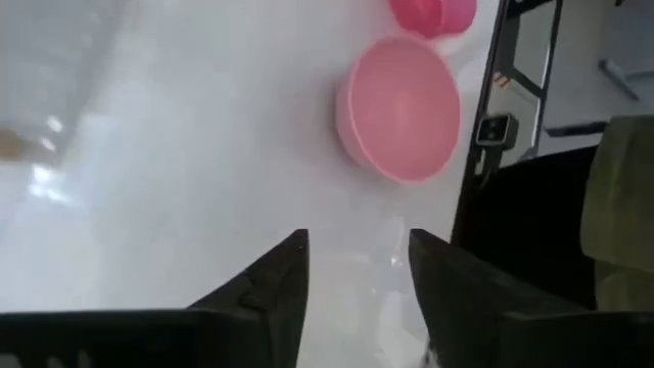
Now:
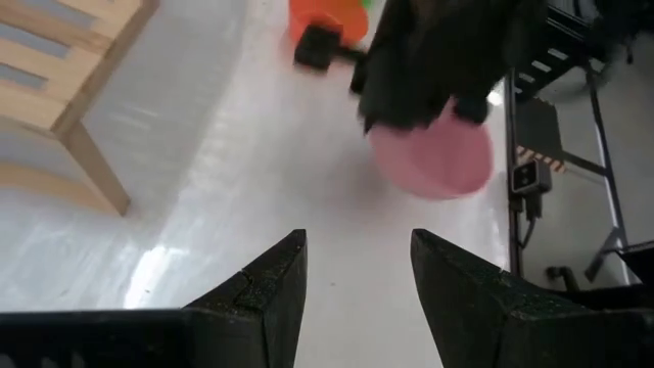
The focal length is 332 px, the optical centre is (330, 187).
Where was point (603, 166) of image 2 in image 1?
[541, 87]
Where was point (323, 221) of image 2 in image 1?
[281, 169]
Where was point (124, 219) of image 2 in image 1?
[16, 163]
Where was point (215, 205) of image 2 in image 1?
[148, 147]
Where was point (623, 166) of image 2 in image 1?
[557, 89]
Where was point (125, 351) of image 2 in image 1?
on the gripper
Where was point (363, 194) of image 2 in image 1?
[328, 138]
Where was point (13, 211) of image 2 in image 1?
out of view
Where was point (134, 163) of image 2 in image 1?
[18, 79]
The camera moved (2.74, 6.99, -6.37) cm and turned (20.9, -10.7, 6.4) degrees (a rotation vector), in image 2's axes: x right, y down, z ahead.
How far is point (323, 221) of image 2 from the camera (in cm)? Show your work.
Same point in image 1: (281, 169)
Lens distortion: small
With the camera's turn undone = (281, 169) rotated by (-20.9, 10.7, -6.4) degrees = (348, 296)
Shift in y = 296 - 221 = 75 px
Pixels from centre = 296 - 187 = 109 px
Depth = (focal length × move down - pixels from centre × move ahead) / shift = (332 × 6.99 - 109 × (-6.37)) / 75 = (2320.68 - (-694.33)) / 75 = 3015.01 / 75 = 40.2 cm
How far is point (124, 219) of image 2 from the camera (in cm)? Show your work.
Same point in image 1: (16, 163)
Lens distortion: small
With the camera's turn undone = (16, 163) rotated by (-20.9, 10.7, -6.4) degrees = (110, 311)
Shift in y = 311 - 219 = 92 px
Pixels from centre = 311 - 187 = 124 px
Depth = (focal length × move down - pixels from centre × move ahead) / shift = (332 × 6.99 - 124 × (-6.37)) / 92 = (2320.68 - (-789.88)) / 92 = 3110.56 / 92 = 33.8 cm
